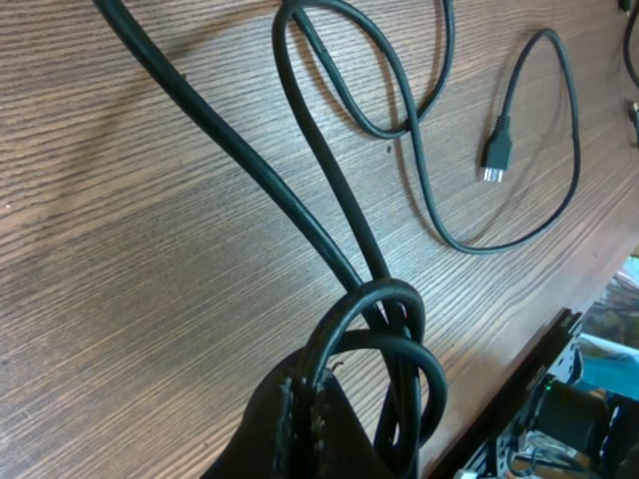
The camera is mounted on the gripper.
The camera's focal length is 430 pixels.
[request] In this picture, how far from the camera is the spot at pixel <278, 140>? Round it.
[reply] 22 cm
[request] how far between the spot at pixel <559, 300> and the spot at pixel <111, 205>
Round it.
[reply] 57 cm
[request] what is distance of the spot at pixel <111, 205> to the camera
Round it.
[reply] 17 cm
